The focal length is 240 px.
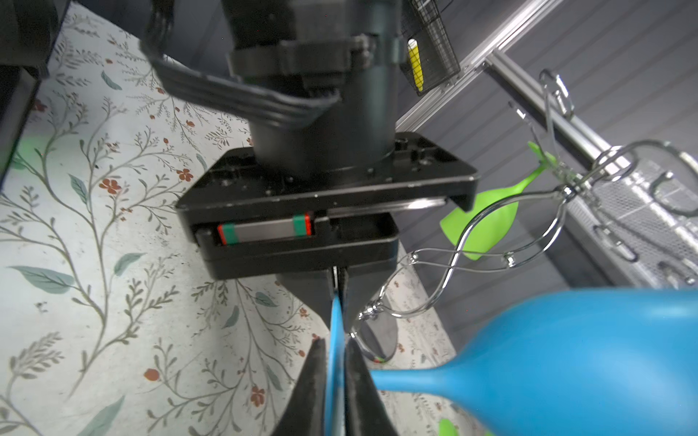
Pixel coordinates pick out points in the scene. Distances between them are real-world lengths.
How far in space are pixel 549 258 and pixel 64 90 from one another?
0.837 metres

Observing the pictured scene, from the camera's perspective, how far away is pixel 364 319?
371 mm

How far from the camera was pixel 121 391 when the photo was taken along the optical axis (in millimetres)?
170

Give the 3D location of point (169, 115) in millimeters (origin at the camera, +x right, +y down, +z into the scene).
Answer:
(-231, -126, 340)

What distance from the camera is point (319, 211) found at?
0.081 m

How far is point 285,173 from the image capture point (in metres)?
0.083

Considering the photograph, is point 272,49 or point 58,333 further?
point 58,333

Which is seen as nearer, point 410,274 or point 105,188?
point 105,188

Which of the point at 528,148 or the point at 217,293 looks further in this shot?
the point at 528,148

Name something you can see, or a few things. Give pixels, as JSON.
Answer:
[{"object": "blue wine glass", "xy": [566, 359]}]

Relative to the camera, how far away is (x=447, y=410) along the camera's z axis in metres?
0.435

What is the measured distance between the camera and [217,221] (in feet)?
0.265

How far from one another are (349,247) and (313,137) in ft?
0.120

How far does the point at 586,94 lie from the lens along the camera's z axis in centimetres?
54.6

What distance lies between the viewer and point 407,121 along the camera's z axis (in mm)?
786

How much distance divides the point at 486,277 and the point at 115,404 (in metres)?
0.692

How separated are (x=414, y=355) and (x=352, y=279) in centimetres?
44.7

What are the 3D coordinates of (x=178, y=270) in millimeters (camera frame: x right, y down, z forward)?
(-154, 53, 240)
